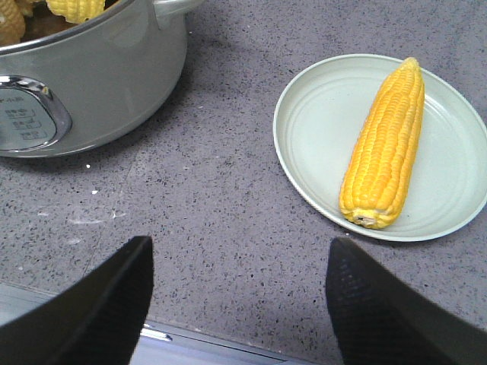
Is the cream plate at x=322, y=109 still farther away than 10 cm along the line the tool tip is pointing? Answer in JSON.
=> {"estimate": true}
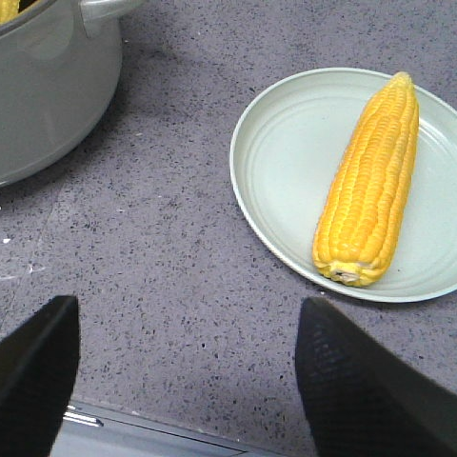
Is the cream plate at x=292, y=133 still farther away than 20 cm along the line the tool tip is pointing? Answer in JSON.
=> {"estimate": true}
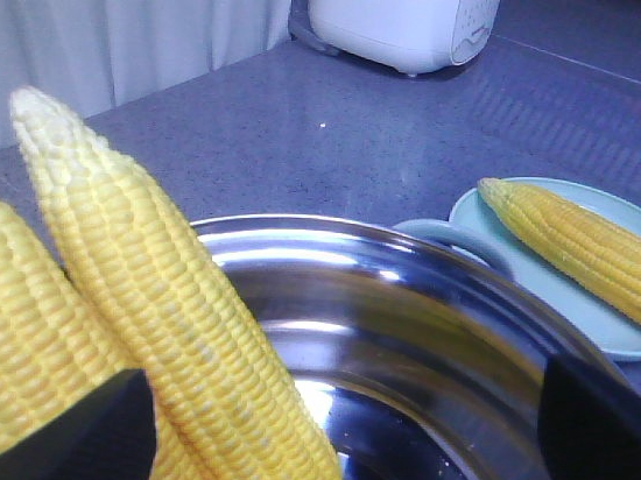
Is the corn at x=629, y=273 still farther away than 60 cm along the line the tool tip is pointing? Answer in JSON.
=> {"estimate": false}
